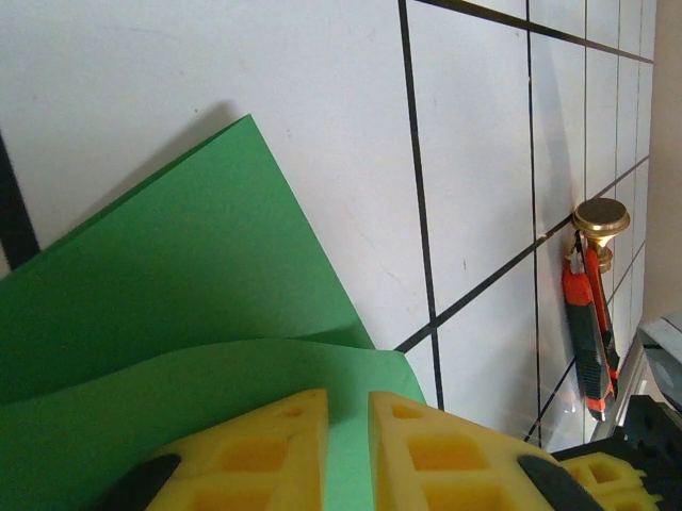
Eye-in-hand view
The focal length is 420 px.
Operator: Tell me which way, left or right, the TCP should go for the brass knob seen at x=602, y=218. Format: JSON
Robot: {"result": "right"}
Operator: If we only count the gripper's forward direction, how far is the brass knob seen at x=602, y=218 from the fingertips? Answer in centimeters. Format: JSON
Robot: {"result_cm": 15.6}
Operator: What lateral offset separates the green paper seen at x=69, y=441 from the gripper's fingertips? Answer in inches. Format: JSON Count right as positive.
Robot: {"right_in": -1.5}
